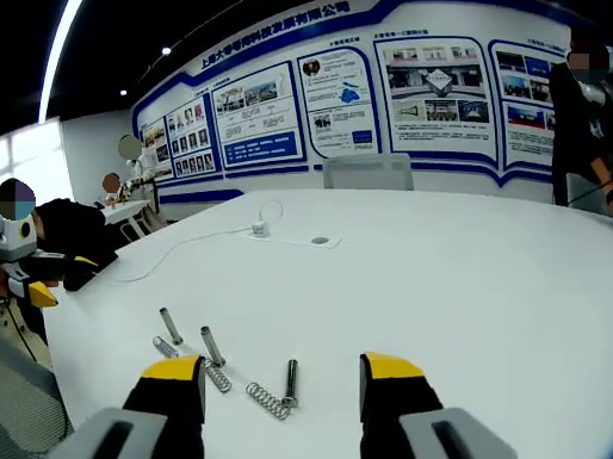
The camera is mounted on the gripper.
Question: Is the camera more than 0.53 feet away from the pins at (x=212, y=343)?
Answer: Yes.

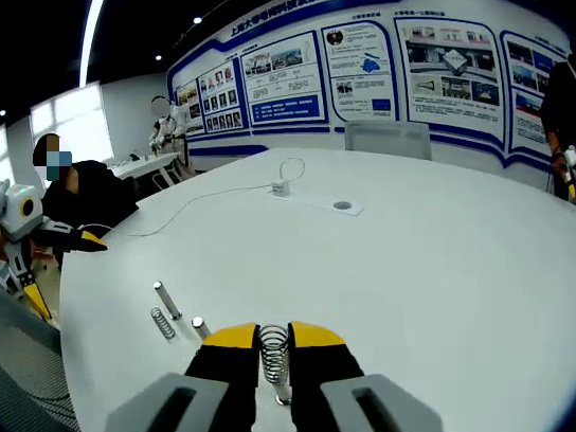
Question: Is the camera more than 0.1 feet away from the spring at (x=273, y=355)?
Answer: Yes.

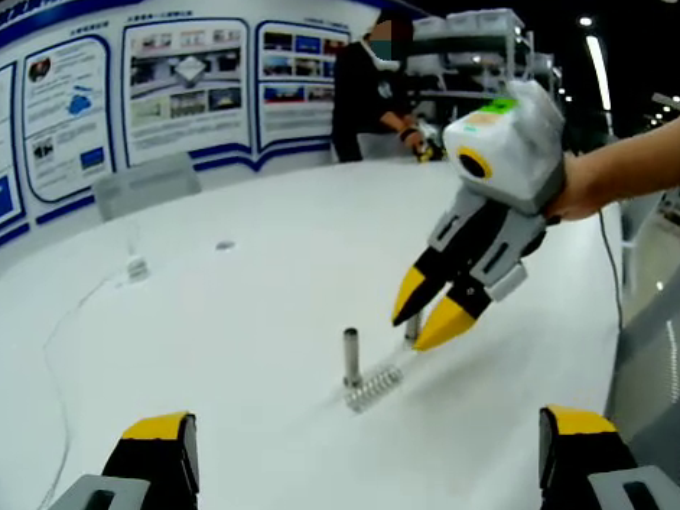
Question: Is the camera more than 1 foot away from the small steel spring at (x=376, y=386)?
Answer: No.

